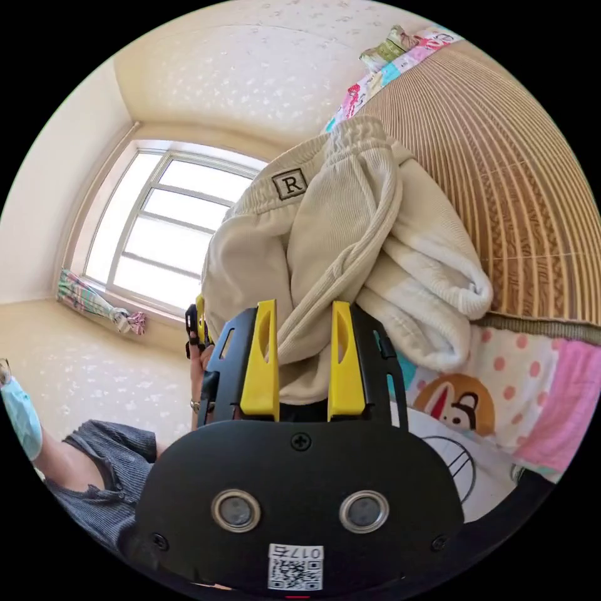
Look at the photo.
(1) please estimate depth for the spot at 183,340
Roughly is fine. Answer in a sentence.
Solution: The camera is separated from the spot at 183,340 by 133 cm.
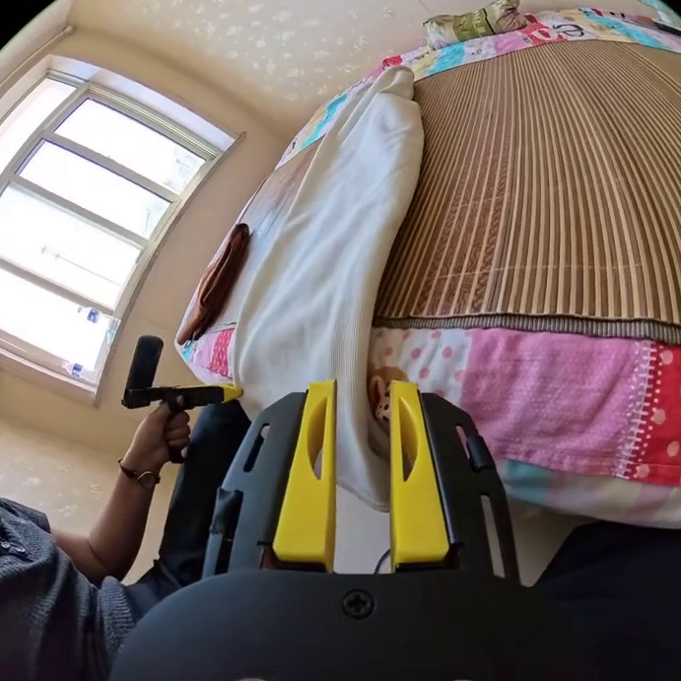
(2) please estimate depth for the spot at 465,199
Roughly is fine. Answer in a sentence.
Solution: The camera is separated from the spot at 465,199 by 24 cm.
